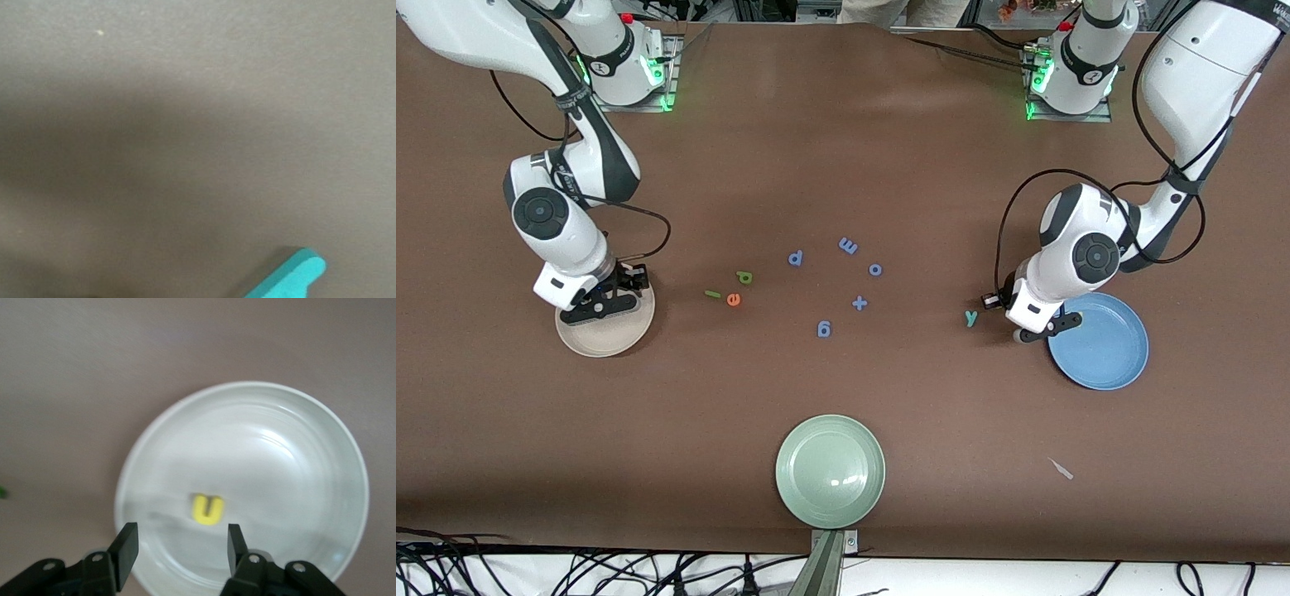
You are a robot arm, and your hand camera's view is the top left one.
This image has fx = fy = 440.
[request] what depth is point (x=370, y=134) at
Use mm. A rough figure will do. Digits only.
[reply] 154
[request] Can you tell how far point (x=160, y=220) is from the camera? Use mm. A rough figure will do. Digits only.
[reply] 145
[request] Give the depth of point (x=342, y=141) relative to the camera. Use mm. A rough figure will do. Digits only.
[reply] 153
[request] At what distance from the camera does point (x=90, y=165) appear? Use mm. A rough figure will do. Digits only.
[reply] 136
